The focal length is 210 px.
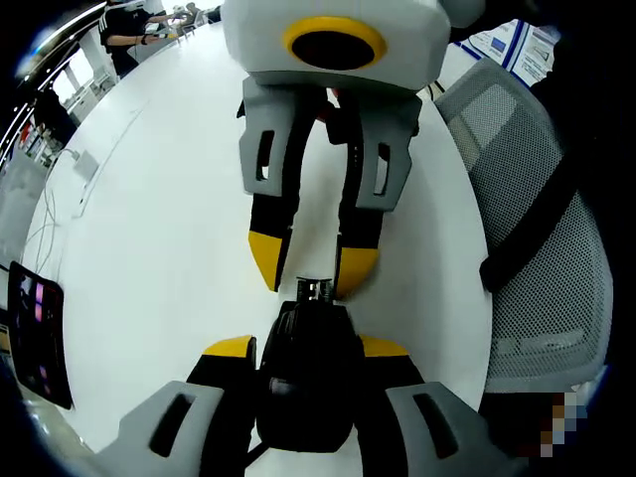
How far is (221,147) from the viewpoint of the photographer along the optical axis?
21.9cm

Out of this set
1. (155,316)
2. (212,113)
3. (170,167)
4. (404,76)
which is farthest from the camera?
(212,113)

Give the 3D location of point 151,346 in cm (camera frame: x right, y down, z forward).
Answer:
(-15.8, 10.1, 14.1)

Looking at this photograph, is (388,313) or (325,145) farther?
(325,145)

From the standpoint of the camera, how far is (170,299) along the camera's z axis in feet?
0.524

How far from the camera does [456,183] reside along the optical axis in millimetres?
213

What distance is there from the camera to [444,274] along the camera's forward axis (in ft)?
0.583

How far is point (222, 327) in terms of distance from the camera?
157mm

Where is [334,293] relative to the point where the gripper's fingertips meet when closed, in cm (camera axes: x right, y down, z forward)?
(1.3, -1.9, 4.5)

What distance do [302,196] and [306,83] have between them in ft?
0.414

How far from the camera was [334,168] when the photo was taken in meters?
0.209

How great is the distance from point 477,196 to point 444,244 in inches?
4.70

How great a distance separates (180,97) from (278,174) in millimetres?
387

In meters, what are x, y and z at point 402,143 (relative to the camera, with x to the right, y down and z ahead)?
(0.045, -0.050, 0.090)

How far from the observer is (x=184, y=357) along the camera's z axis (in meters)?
0.142

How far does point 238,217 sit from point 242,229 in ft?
0.044

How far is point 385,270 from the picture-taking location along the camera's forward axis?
0.179 m

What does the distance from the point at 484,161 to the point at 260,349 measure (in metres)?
0.356

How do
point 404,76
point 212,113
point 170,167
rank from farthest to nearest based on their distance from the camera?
point 212,113
point 170,167
point 404,76

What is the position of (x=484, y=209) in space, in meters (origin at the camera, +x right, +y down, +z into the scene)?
(0.229, -0.045, 0.209)

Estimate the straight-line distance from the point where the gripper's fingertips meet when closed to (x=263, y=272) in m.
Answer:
0.059

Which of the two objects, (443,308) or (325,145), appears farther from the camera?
(325,145)

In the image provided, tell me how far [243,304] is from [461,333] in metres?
0.212

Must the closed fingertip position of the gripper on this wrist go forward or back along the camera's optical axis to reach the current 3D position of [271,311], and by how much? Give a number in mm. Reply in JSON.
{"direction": "forward", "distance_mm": 49}

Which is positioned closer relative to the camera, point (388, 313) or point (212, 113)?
point (388, 313)

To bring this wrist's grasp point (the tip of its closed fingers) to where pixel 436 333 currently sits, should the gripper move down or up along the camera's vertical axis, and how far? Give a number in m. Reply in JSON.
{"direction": "down", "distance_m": 0.027}

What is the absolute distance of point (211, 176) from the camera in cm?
20.4
